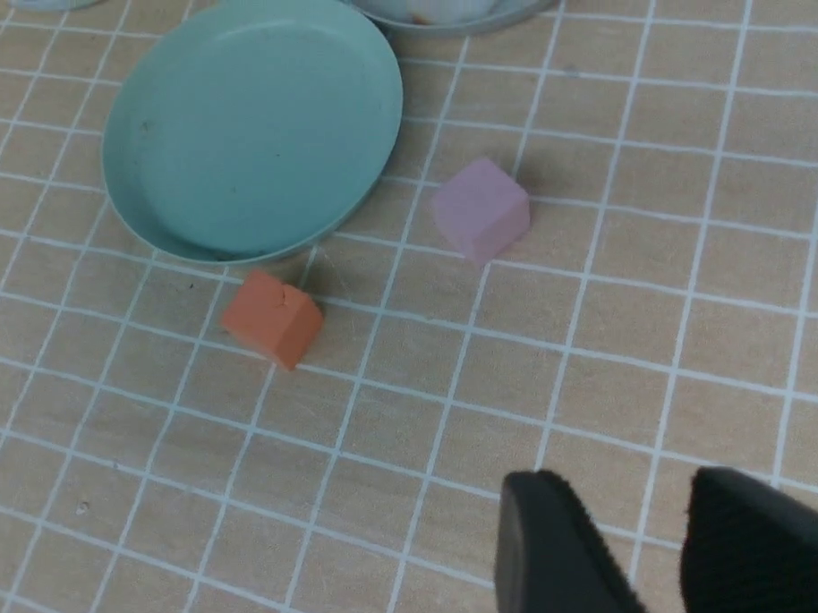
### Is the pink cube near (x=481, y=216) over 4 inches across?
No

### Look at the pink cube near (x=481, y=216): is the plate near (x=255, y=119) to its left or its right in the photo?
Left

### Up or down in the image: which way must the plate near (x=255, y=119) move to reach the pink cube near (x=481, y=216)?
Down

